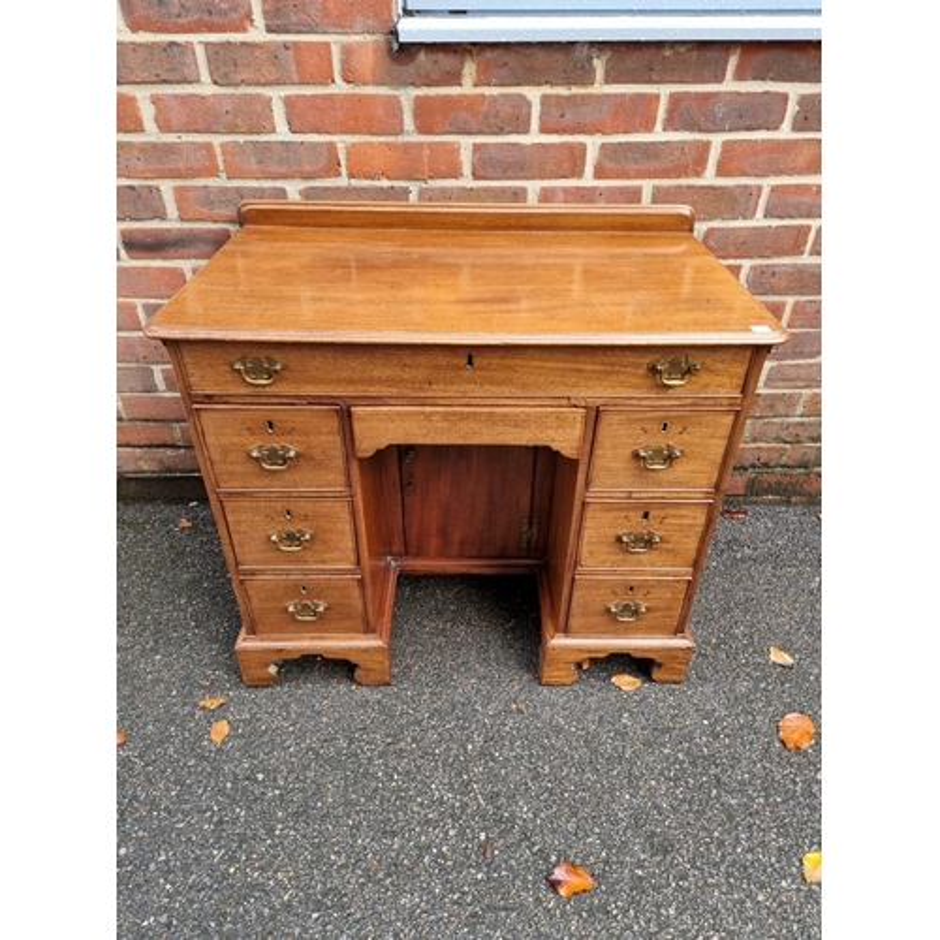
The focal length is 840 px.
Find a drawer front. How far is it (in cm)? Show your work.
Pixel: (463, 371)
Endpoints: (187, 371), (745, 371)
Span in pixels = 745 - 187 = 558 px
Physical span ≈ 76.8 cm
Depth = focal length · physical span / span in pixels = 840 · 76.8 / 558 = 115.6 cm
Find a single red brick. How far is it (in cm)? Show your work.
Pixel: (401, 64)
Endpoints: (341, 61), (463, 66)
Span in pixels = √((463 - 341)² + (66 - 61)²) = 122 px
Physical span ≈ 20.0 cm
Depth = focal length · physical span / span in pixels = 840 · 20.0 / 122 = 137.7 cm
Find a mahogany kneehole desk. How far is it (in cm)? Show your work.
Pixel: (463, 416)
Endpoints: (187, 410), (745, 416)
Span in pixels = √((745 - 187)² + (416 - 410)²) = 558 px
Physical span ≈ 83.8 cm
Depth = focal length · physical span / span in pixels = 840 · 83.8 / 558 = 126.2 cm
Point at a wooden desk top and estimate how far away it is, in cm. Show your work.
Pixel: (469, 281)
Endpoints: (192, 281), (784, 331)
Span in pixels = √((784 - 192)² + (331 - 281)²) = 594 px
Physical span ≈ 88.6 cm
Depth = focal length · physical span / span in pixels = 840 · 88.6 / 594 = 125.3 cm
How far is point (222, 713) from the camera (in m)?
1.441
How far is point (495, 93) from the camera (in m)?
1.387
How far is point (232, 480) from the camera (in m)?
1.250
